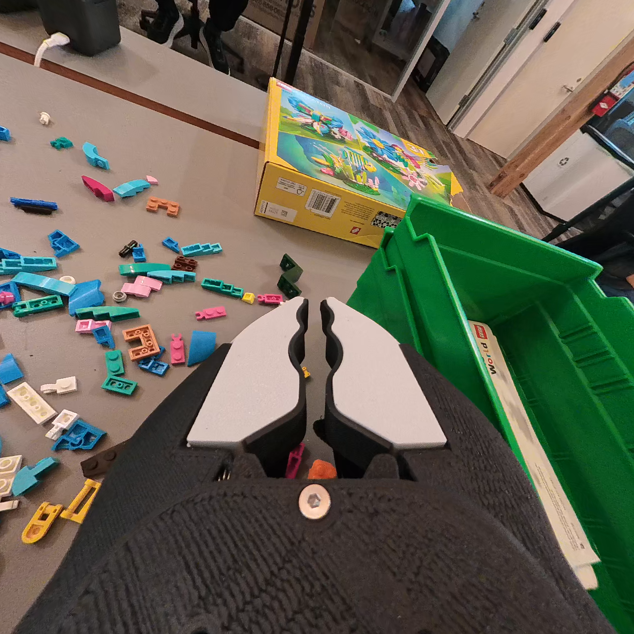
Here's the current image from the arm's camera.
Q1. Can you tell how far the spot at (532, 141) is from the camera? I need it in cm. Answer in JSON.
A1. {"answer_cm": 258.1}

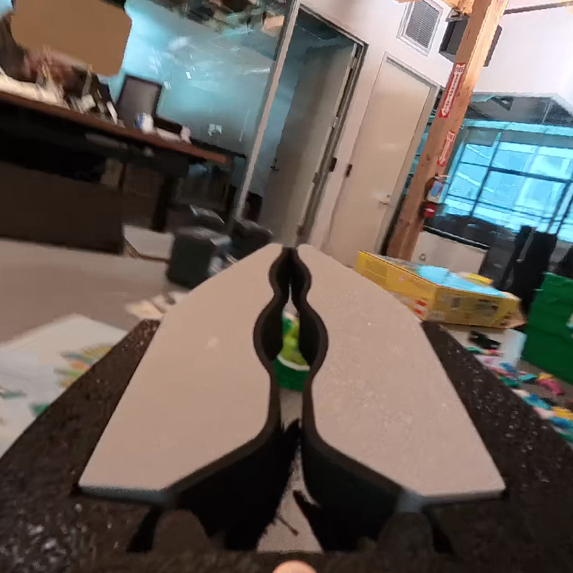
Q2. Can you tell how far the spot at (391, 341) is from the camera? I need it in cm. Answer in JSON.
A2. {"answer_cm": 9.0}

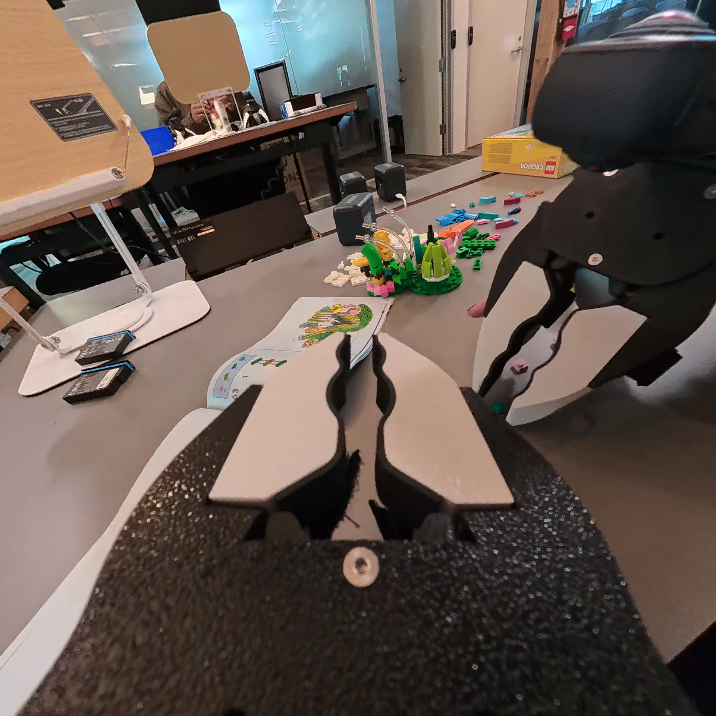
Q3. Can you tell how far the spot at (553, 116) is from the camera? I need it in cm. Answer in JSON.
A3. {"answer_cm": 9.3}

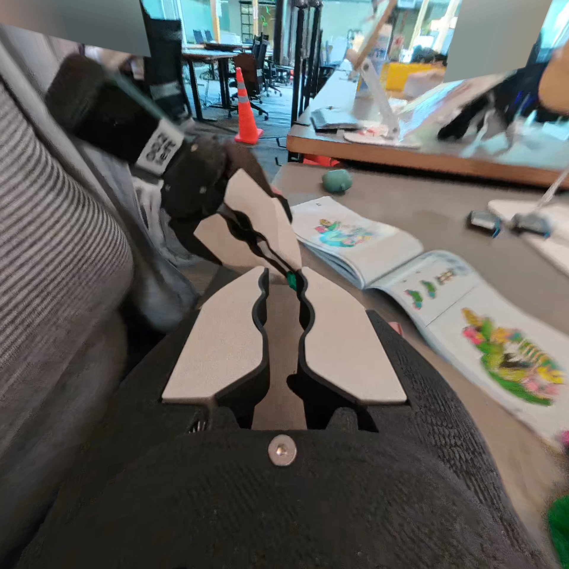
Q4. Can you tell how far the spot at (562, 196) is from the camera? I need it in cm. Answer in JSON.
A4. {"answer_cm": 48.8}

